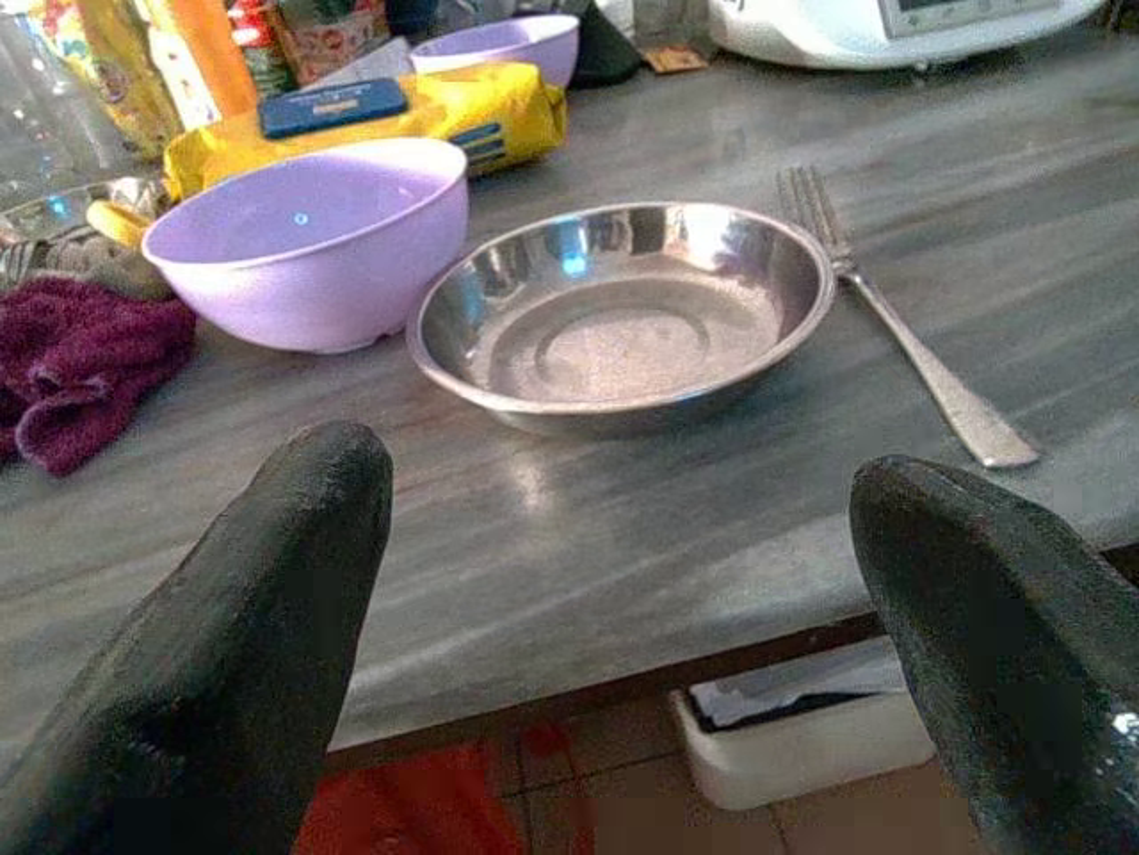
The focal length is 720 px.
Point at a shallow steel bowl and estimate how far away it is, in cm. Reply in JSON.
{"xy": [623, 319], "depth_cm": 29.1}
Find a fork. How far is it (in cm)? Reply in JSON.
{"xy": [974, 419], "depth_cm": 21.8}
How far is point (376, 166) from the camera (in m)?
0.349
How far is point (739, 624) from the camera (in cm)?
18.2
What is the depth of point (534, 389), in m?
0.266
